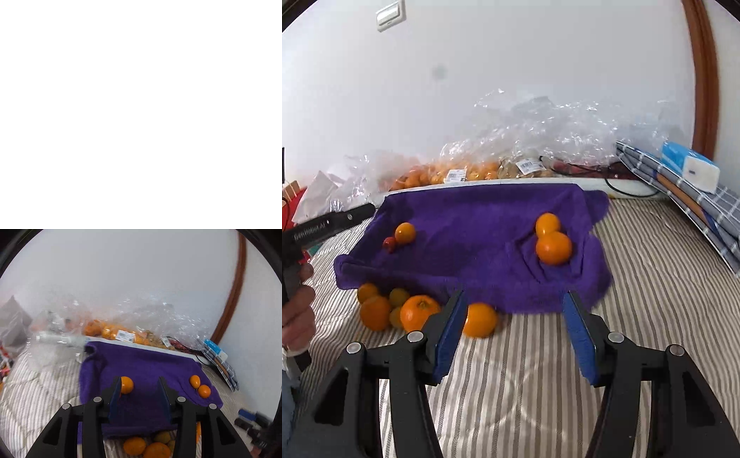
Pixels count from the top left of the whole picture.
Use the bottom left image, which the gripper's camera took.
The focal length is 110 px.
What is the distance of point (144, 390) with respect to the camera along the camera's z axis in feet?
0.738

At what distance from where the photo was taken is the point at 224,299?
0.497 m

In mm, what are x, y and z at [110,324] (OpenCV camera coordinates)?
(-100, -94, 365)

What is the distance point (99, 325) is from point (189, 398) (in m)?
0.359

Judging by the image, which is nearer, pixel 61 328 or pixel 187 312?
pixel 61 328

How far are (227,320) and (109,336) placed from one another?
29.75 inches

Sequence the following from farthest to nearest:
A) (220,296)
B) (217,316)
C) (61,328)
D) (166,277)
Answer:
(217,316) > (220,296) > (166,277) > (61,328)

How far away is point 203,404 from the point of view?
229 mm

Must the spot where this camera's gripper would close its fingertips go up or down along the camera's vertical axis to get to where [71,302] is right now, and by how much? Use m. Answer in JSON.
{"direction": "up", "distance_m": 0.133}

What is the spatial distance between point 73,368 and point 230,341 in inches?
32.94

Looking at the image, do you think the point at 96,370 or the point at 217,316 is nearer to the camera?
the point at 96,370

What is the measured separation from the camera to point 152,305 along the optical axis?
1.354 ft

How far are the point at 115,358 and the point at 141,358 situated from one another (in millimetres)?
73

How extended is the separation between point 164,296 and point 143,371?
0.330 meters

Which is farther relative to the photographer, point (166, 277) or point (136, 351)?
point (166, 277)

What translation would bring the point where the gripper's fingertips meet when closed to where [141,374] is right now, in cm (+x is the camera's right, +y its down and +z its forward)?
(0.6, 2.2, 13.4)

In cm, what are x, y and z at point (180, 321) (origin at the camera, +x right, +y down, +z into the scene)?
(18.0, -13.0, 43.7)

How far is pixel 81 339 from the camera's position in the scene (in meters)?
0.236

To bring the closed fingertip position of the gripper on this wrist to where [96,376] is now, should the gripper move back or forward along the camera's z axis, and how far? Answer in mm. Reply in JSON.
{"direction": "forward", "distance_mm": 63}

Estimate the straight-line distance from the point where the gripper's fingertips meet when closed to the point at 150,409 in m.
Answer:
0.101

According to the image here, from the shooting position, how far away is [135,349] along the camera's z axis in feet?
0.960

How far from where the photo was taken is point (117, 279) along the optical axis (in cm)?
32.6

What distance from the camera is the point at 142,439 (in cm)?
12.0

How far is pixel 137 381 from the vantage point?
24.1 centimetres

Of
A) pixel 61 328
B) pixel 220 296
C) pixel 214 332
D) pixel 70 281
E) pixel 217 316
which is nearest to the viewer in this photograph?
pixel 61 328

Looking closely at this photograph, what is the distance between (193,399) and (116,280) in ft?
1.487

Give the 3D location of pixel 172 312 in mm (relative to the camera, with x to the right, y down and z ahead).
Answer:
(149, -172, 444)
